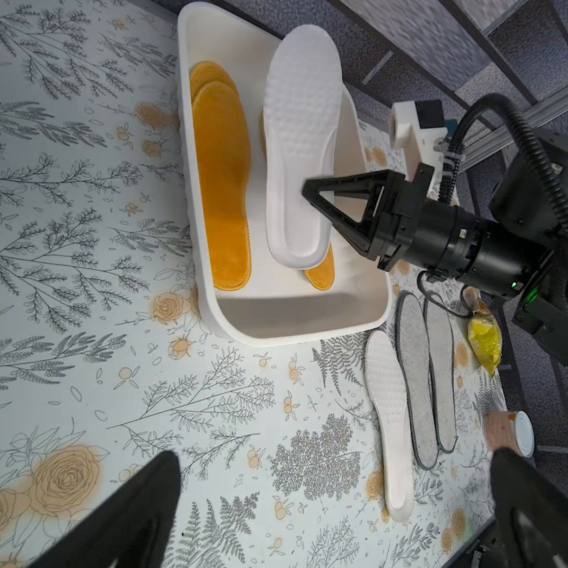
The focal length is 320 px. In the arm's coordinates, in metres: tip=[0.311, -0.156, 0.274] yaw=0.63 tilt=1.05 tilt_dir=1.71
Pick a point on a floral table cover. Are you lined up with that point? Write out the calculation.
Floral table cover: at (53, 365)
Where the gripper would land if lowered straight down: (144, 439)
Error right in the picture ≈ -0.075 m
Error up in the picture ≈ 0.051 m
Picture right, in the arm's axes = (cos(yaw), sin(yaw)) = (cos(0.63), sin(0.63)) = (0.808, 0.589)
Picture up, in the arm's axes = (-sin(yaw), cos(yaw)) = (-0.589, 0.808)
Move = error right × picture right + error up × picture up = -0.075 × (0.808, 0.589) + 0.051 × (-0.589, 0.808) = (-0.091, -0.003) m
Goal = tip + move = (0.311, -0.156) + (-0.091, -0.003) = (0.220, -0.159) m
Distance to move = √((-0.091)² + (-0.003)²) = 0.091 m
Lined up (within 0.02 m)? 0.091 ≥ 0.02, so no
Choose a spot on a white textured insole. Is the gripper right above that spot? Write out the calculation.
White textured insole: at (303, 95)
Where the gripper would land if lowered straight down: (144, 439)
Error right in the picture ≈ 0.048 m
Error up in the picture ≈ 0.278 m
Picture right, in the arm's axes = (cos(yaw), sin(yaw)) = (cos(0.63), sin(0.63)) = (0.808, 0.589)
Picture up, in the arm's axes = (-sin(yaw), cos(yaw)) = (-0.589, 0.808)
Move = error right × picture right + error up × picture up = 0.048 × (0.808, 0.589) + 0.278 × (-0.589, 0.808) = (-0.125, 0.253) m
Goal = tip + move = (0.311, -0.156) + (-0.125, 0.253) = (0.186, 0.097) m
Distance to move = √((-0.125)² + 0.253²) = 0.282 m
Lined up (within 0.02 m)? 0.282 ≥ 0.02, so no
